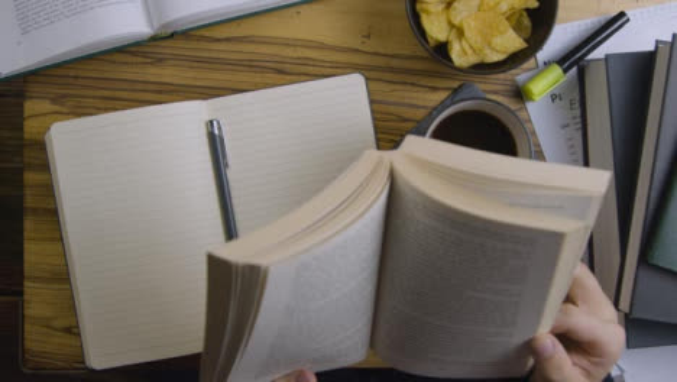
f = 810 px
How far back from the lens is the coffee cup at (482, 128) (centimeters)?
68.0 centimeters
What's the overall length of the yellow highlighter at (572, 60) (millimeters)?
117 millimeters
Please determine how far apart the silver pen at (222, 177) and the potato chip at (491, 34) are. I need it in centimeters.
26.2 centimeters
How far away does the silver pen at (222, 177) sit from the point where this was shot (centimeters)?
70.8 centimeters
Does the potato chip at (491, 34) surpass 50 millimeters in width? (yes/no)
No
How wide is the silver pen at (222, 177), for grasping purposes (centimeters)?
1.0 centimeters
